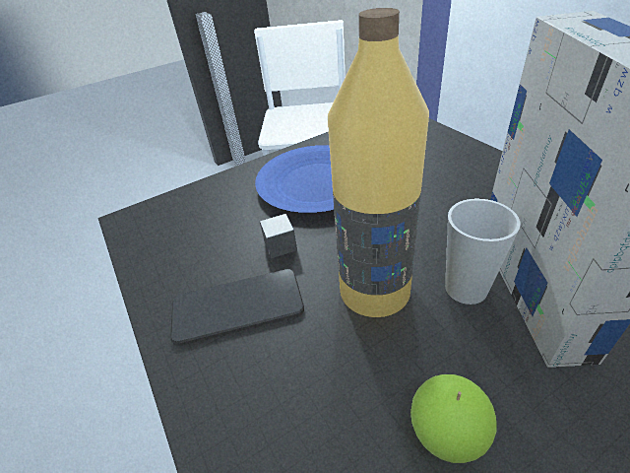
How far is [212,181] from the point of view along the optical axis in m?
0.724

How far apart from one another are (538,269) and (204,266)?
16.36 inches

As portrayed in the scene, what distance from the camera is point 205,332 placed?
45.9cm

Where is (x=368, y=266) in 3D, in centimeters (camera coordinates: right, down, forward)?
(5.6, 3.1, 41.0)

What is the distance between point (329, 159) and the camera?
73.1 cm

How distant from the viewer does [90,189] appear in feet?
8.329

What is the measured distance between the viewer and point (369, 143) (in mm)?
316

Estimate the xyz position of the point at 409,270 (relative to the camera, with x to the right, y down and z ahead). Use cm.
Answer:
(10.6, 3.8, 43.7)

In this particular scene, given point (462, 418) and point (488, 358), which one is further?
point (488, 358)

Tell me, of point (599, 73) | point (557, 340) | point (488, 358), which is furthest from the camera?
point (488, 358)

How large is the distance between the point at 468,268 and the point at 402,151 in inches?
6.79

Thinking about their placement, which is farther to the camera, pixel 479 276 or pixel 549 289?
pixel 479 276

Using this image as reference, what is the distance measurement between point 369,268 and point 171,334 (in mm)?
246

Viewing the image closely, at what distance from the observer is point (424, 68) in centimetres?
239.2

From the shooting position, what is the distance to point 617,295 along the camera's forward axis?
0.324 meters

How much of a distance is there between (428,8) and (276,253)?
2.197m

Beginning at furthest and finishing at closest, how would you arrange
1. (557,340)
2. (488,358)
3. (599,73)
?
1. (488,358)
2. (557,340)
3. (599,73)

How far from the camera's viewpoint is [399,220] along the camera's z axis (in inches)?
14.60

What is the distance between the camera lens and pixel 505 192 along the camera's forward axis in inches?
18.30

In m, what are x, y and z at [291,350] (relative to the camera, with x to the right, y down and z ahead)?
(-0.026, 0.128, 0.440)

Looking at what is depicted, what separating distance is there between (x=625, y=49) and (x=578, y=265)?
0.168 meters

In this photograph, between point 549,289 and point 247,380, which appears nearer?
point 549,289

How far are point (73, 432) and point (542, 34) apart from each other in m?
1.665
